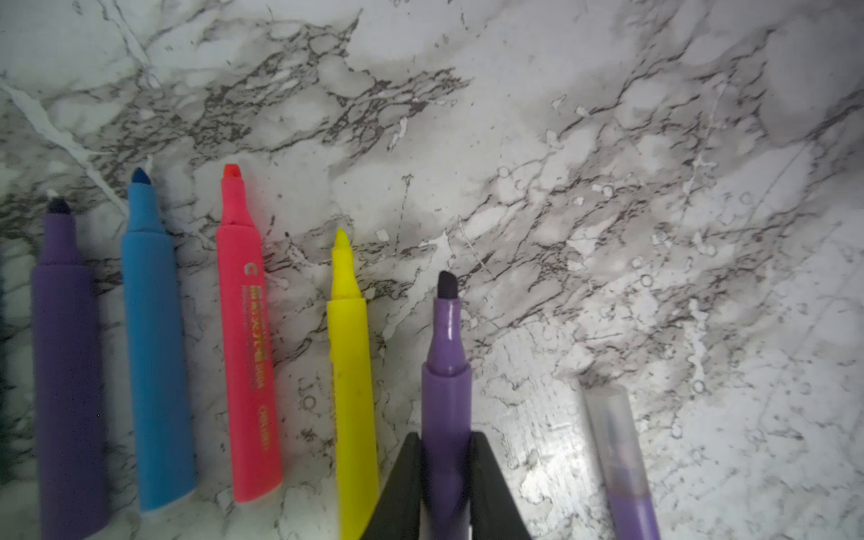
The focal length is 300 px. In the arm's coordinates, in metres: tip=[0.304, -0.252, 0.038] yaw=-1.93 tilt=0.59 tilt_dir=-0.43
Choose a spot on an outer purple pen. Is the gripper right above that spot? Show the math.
Outer purple pen: pixel (616, 437)
Where the gripper would land: (442, 445)
Error right in the image: about 0.072 m
Error up in the image: about -0.008 m, ignoring height (the point only appears above the landing spot because of the viewpoint)
Image right, in the arm's axes = (cos(yaw), sin(yaw)) = (cos(-1.93), sin(-1.93)) = (-0.352, -0.936)
Image up, in the arm's axes = (-sin(yaw), cos(yaw)) = (0.936, -0.352)
Move = error right * image right + error up * image up = 0.072 * (-0.352, -0.936) + (-0.008) * (0.936, -0.352) = (-0.033, -0.065) m
Target = tip + move = (0.304, -0.252) + (-0.033, -0.065) = (0.271, -0.317) m
Length of the move = sqrt((-0.033)^2 + (-0.065)^2) = 0.073 m
Lined up (within 0.02 m)? 0.073 >= 0.02, so no
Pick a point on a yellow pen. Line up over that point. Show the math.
Yellow pen: pixel (346, 306)
Where the gripper would land: (442, 445)
Error right in the image: about -0.036 m
Error up in the image: about 0.041 m
Image right, in the arm's axes = (cos(yaw), sin(yaw)) = (cos(-1.93), sin(-1.93)) = (-0.352, -0.936)
Image up, in the arm's axes = (-sin(yaw), cos(yaw)) = (0.936, -0.352)
Move = error right * image right + error up * image up = -0.036 * (-0.352, -0.936) + 0.041 * (0.936, -0.352) = (0.051, 0.019) m
Target = tip + move = (0.304, -0.252) + (0.051, 0.019) = (0.355, -0.233) m
Length of the move = sqrt(0.051^2 + 0.019^2) = 0.054 m
Already lined up (within 0.02 m)? 0.054 >= 0.02, so no
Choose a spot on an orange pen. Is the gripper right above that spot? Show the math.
Orange pen: pixel (256, 462)
Where the gripper would land: (442, 445)
Error right in the image: about -0.067 m
Error up in the image: about -0.010 m
Image right, in the arm's axes = (cos(yaw), sin(yaw)) = (cos(-1.93), sin(-1.93)) = (-0.352, -0.936)
Image up, in the arm's axes = (-sin(yaw), cos(yaw)) = (0.936, -0.352)
Move = error right * image right + error up * image up = -0.067 * (-0.352, -0.936) + (-0.010) * (0.936, -0.352) = (0.014, 0.066) m
Target = tip + move = (0.304, -0.252) + (0.014, 0.066) = (0.318, -0.186) m
Length of the move = sqrt(0.014^2 + 0.066^2) = 0.067 m
Lined up (within 0.02 m)? 0.067 >= 0.02, so no
